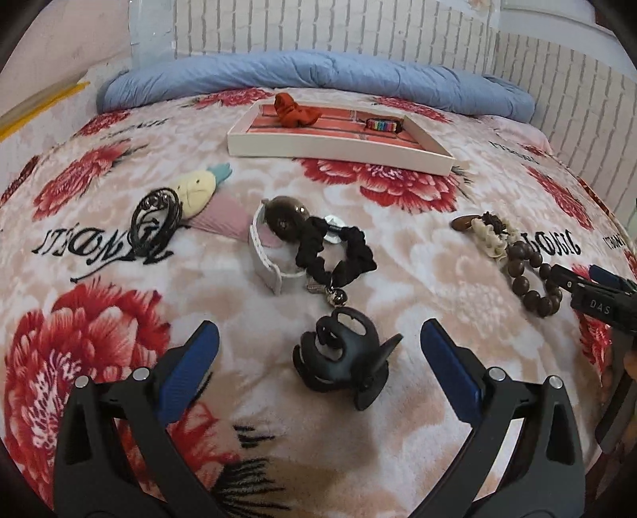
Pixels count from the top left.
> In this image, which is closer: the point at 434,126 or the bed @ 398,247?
The bed @ 398,247
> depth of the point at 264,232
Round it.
21 centimeters
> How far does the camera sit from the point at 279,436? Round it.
10 centimeters
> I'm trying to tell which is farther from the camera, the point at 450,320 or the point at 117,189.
The point at 117,189
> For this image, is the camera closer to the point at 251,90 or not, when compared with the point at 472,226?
No
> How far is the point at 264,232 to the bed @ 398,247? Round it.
12 centimeters
